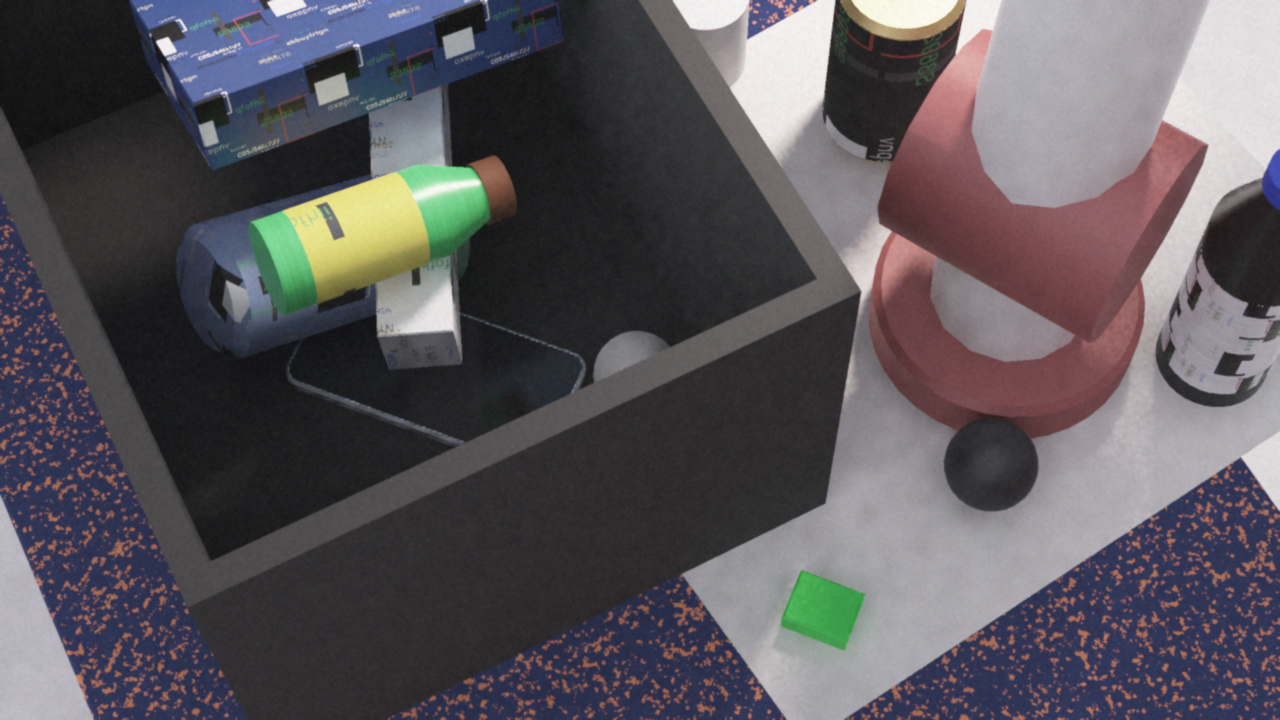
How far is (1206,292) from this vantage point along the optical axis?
1.042 m

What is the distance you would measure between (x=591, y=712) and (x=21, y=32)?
0.453 metres

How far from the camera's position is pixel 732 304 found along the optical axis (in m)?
1.043

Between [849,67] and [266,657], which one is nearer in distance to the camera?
[266,657]

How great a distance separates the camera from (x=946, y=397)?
1087mm

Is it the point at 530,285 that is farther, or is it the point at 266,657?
the point at 530,285

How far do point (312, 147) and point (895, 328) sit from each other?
0.337 meters

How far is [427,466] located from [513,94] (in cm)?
39.1

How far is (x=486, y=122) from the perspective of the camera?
3.933 ft

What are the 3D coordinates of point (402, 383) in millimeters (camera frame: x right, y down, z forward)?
(-122, 12, 1116)

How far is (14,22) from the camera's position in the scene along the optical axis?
3.632 feet

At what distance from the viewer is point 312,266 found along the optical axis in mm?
978

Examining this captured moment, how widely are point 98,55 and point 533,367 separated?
0.289 meters

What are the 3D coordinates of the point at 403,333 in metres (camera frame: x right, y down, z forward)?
(-0.111, -0.012, 1.022)

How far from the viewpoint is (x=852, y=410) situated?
44.08 inches

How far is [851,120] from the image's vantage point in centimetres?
115.9
